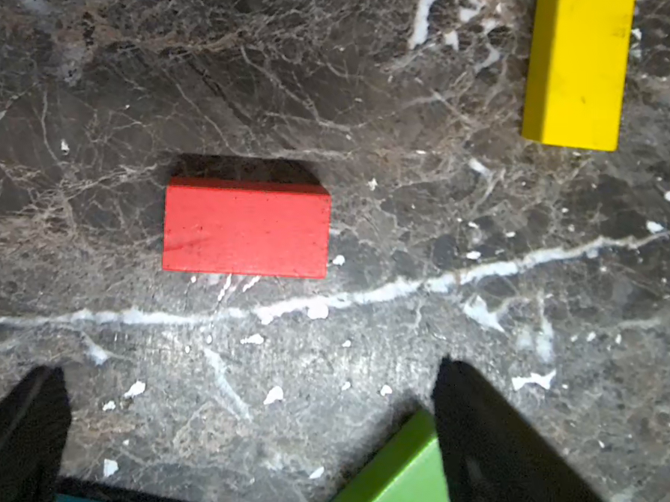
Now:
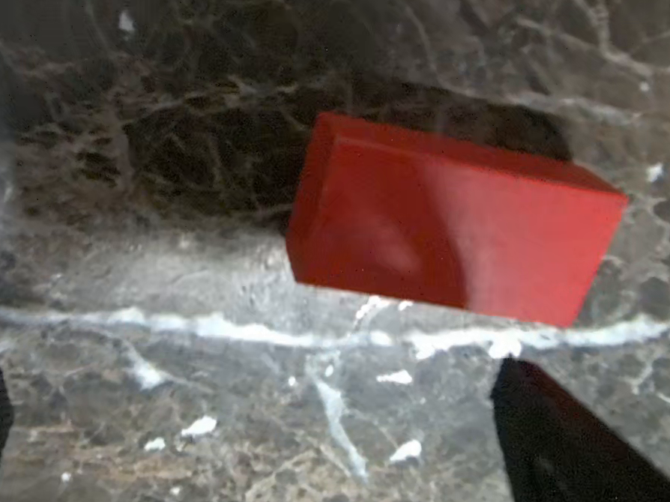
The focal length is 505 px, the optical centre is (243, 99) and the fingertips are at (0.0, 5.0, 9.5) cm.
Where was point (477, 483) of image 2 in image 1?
[329, 418]
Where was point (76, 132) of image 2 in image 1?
[44, 207]
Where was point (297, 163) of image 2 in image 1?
[163, 208]
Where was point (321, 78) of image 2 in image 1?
[168, 159]
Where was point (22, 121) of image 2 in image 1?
[16, 205]
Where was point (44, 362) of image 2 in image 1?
[37, 352]
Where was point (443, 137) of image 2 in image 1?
[240, 181]
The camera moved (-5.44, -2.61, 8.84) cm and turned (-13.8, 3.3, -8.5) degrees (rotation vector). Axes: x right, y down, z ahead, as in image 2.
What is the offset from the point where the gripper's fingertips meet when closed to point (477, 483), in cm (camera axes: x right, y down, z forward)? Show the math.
Same point in image 1: (329, 418)
Lens distortion: small
With the camera's turn undone = (329, 418) rotated by (13.8, -3.3, 8.5) degrees = (257, 273)
Shift in x = 257 - 477 = -220 px
Pixels from centre = 257 - 243 = 14 px
Depth = (focal length · move right - pixels from centre · move ahead) / shift = (505 · (-5.44) - 14 · 8.84) / (-220) = (-2747.2 - 123.76) / (-220) = -2870.96 / (-220) = 13.0 cm
Right of the camera ≈ 6.0 cm
Down from the camera ≈ 9.3 cm
Offset = (right, down, depth) - fingertips = (6.0, 9.3, 13.0) - (0.0, 5.0, 9.5) = (6.0, 4.3, 3.5) cm
Would closing now pinch that exact spot? no
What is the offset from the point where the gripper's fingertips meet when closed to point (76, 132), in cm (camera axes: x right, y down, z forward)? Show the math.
Same point in image 1: (44, 207)
Lens distortion: small, but non-square pixels can throw off triangulation
Depth by eye ≈ 10.0 cm
Right of the camera = (x - centre x) · depth / focal length = (76 - 243) · 10.0 / 505 = -3.3 cm
Down from the camera = (y - centre y) · depth / focal length = (132 - 99) · 10.0 / 505 = 0.7 cm
Offset = (right, down, depth) - fingertips = (-3.3, 0.7, 10.0) - (0.0, 5.0, 9.5) = (-3.3, -4.3, 0.5) cm
Would closing now pinch that exact spot? no
